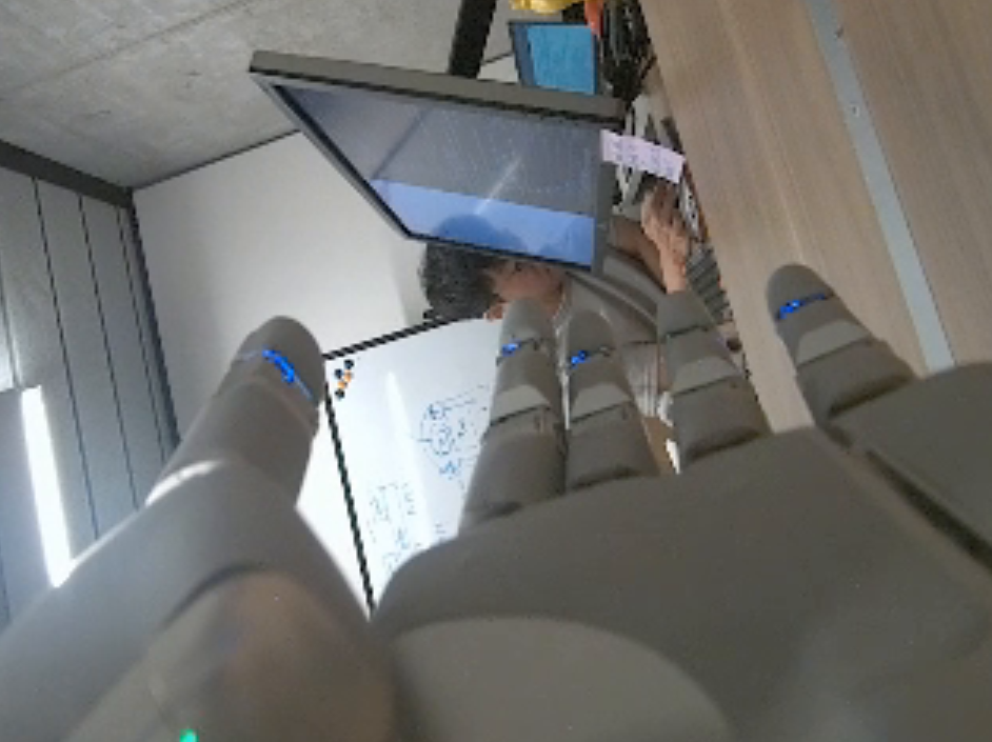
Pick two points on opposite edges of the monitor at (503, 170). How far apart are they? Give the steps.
Real size: about 35.5 cm
Opposite edges: (313, 144), (610, 185)
Size in the image = sqrt((610 - 313)^2 + (185 - 144)^2) = 300 px
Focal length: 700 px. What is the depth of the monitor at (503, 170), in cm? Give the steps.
Distance = focal length * real size / size in the image = 700 * 35.5 / 300 = 82.8 cm
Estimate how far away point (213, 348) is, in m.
2.459
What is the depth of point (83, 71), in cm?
180.0
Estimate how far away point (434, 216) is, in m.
1.032
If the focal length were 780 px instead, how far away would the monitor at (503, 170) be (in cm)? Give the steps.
Distance = focal length * real size / size in the image = 780 * 35.5 / 300 = 92.3 cm
